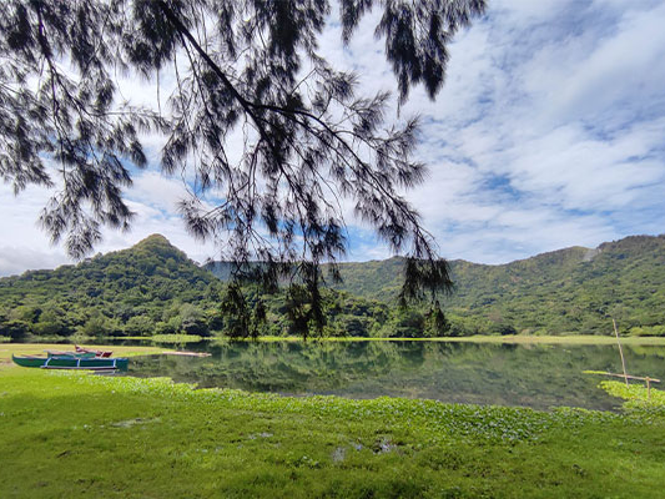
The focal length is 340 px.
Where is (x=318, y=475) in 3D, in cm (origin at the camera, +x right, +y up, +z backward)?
(-18, -278, -413)

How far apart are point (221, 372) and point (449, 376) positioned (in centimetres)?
1254

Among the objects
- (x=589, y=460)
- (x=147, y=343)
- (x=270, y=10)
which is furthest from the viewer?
(x=147, y=343)

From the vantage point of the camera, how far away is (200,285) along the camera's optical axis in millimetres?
61061

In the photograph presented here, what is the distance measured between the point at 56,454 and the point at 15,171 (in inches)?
150

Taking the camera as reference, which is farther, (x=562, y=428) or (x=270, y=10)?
(x=562, y=428)

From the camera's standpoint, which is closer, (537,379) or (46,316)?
(537,379)

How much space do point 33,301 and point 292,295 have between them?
66.6 metres

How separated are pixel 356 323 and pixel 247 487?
5664 centimetres

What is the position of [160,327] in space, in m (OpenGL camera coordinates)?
(-27.85, -12.61, -53.27)

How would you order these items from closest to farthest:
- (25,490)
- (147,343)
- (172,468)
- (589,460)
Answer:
(25,490) < (172,468) < (589,460) < (147,343)

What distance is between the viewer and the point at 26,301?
1952 inches

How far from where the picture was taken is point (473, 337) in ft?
203

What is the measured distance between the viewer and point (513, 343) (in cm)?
5040

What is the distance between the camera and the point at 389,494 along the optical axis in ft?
12.2

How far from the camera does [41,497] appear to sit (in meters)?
3.21

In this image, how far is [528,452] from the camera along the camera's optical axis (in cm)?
574

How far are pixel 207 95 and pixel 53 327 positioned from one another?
5177 cm

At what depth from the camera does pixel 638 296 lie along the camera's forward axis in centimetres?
7646

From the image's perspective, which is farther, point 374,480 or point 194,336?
point 194,336

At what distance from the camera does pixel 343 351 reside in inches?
1386

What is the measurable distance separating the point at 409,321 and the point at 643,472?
16.2 feet

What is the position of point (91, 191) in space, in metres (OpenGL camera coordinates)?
(-2.80, 0.67, -3.81)
